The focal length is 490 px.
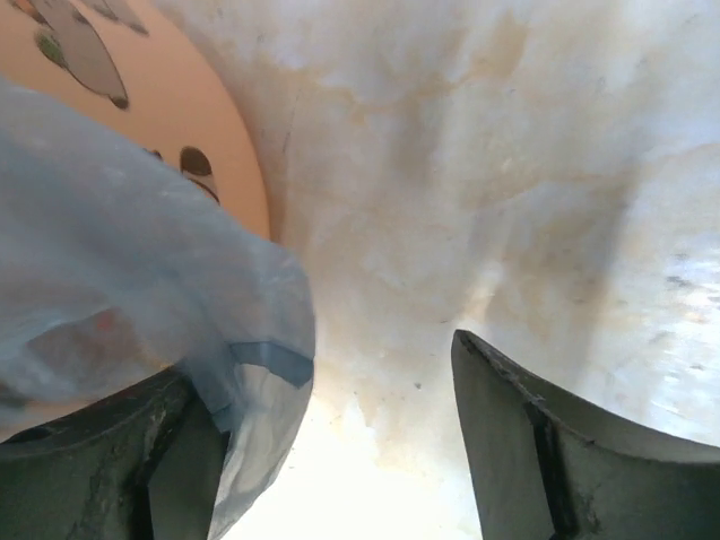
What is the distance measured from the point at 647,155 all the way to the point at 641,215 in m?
0.017

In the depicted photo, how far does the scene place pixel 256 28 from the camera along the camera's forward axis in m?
0.188

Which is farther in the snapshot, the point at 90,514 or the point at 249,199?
the point at 249,199

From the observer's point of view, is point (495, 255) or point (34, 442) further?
point (495, 255)

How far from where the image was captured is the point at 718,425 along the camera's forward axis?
146 mm

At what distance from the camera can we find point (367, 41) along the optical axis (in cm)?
17.0

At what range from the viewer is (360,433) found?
0.202 metres

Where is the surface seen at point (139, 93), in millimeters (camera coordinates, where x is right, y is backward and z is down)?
(-61, -134, -49)

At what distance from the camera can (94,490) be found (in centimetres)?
6.4

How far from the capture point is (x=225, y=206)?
15.8 cm

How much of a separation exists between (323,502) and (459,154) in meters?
0.160

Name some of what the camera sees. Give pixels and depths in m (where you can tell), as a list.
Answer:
- bin [187,102]: 0.152 m
- bag [49,259]

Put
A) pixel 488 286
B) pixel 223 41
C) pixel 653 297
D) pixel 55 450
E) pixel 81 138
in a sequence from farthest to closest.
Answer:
pixel 223 41 > pixel 488 286 > pixel 653 297 > pixel 81 138 > pixel 55 450

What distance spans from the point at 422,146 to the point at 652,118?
0.069m

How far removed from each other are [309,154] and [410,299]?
2.67 inches

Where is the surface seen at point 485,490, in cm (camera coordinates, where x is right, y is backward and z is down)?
(2.9, -11.4, 5.2)

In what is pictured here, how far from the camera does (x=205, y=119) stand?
15.9 cm

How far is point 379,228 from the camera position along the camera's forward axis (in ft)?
0.595
